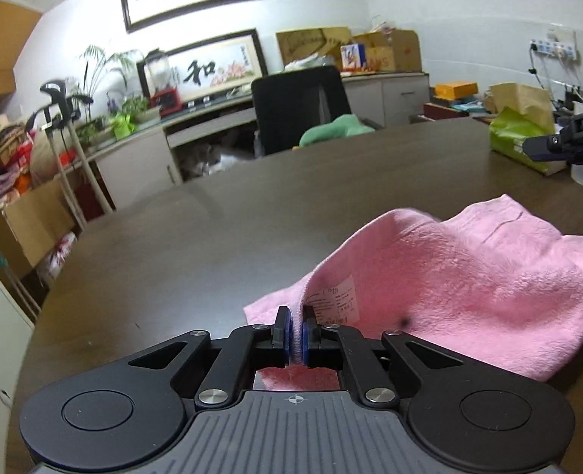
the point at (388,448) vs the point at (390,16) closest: The point at (388,448)
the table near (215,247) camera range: 11.9 inches
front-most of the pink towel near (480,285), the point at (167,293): The pink towel near (480,285)
